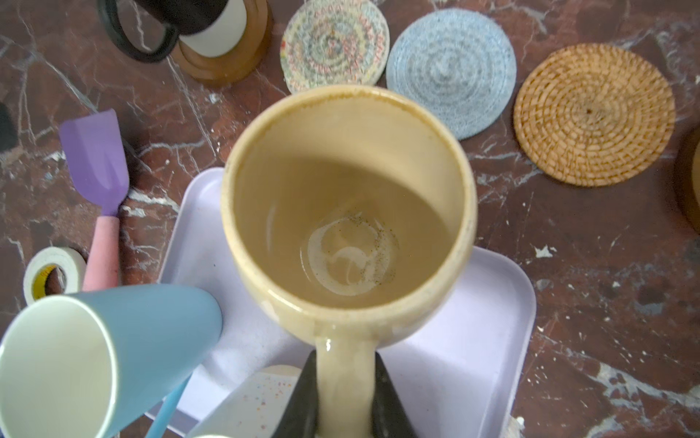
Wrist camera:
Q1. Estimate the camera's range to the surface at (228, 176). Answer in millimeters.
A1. 85 millimeters

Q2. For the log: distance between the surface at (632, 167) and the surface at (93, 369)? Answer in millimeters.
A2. 408 millimeters

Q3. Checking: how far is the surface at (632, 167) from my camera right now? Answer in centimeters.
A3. 18.4 centimeters

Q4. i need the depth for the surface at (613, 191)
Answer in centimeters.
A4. 18.9 centimeters

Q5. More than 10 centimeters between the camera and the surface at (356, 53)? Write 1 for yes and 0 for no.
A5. 1

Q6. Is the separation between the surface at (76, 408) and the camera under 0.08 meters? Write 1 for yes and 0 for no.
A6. 0

